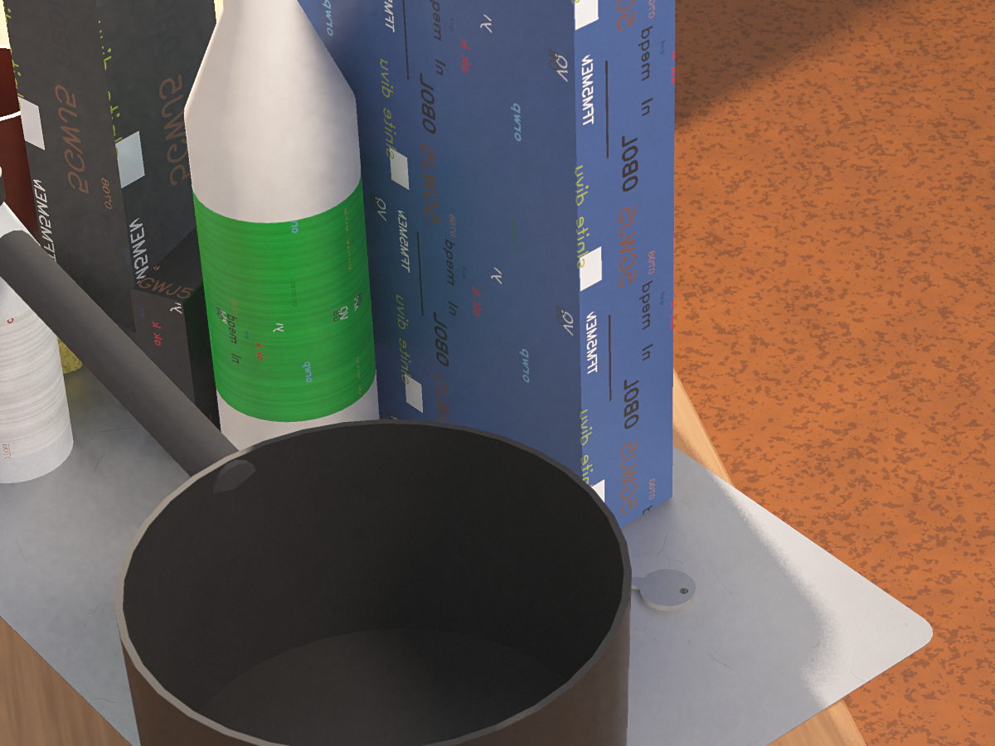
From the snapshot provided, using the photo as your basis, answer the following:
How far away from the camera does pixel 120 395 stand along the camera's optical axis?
3.794 ft

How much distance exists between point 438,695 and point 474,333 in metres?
0.171

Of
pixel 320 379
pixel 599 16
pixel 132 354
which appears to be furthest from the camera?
pixel 320 379

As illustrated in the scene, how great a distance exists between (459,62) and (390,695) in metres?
0.270

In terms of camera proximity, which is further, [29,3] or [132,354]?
[29,3]

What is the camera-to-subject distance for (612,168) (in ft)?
3.735

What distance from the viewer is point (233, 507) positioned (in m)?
1.134

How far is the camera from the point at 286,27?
117.0 centimetres

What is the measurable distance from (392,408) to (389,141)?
0.156 metres

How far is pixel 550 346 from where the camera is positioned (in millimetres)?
1194

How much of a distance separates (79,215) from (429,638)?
323mm

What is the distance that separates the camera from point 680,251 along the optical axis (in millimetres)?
2838

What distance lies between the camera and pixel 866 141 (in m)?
2.999

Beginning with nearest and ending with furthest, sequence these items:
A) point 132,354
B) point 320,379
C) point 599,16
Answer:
point 599,16 < point 132,354 < point 320,379

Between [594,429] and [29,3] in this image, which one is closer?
[594,429]

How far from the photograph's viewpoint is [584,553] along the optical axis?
1117mm

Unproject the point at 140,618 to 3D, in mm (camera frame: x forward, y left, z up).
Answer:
(1089, 142, -98)

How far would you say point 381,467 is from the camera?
3.774ft

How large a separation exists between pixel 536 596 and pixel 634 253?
15.3 cm

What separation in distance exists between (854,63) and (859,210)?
12.14 inches

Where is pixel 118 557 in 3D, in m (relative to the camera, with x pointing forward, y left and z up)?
(1.253, 0.174, -0.084)

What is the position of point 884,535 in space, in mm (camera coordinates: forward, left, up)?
(2460, -348, -146)
